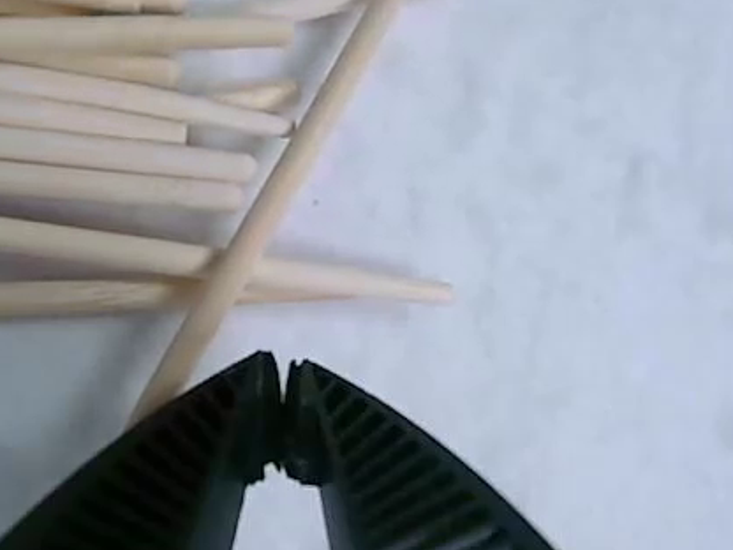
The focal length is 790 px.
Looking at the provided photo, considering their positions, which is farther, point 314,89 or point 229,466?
point 314,89

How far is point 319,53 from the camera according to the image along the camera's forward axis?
0.156m

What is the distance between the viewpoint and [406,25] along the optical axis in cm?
16.6

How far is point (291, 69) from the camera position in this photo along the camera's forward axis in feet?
0.507

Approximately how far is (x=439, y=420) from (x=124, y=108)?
0.084 m

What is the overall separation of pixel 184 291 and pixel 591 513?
0.095m

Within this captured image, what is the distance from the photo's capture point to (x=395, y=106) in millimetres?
161

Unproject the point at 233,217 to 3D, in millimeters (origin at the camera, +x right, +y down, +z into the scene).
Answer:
(-25, -11, 151)

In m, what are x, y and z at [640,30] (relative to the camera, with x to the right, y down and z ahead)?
(0.062, -0.056, 0.184)

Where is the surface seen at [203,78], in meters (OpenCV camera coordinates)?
(-0.030, -0.037, 0.148)

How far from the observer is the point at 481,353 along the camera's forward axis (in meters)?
0.167

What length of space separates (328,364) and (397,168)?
1.64 inches

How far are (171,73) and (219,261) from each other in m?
0.035

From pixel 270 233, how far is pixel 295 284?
0.43 inches

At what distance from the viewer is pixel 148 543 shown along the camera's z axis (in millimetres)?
93

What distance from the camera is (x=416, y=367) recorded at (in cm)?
16.2

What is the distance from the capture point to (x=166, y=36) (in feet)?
0.468

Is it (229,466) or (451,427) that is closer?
(229,466)

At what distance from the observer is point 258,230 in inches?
5.75

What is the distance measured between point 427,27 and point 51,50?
0.243 feet

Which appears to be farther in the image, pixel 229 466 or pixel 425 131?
pixel 425 131
